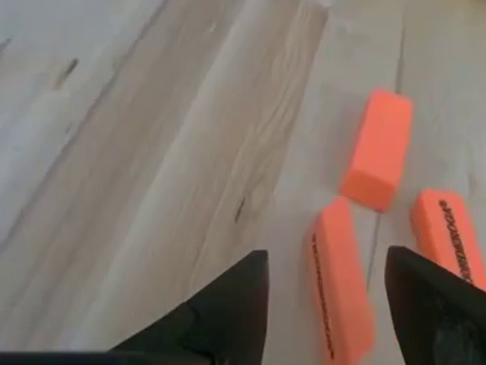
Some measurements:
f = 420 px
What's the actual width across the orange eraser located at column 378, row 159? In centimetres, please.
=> 2.2 cm
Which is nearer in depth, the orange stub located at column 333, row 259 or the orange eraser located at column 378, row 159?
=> the orange stub
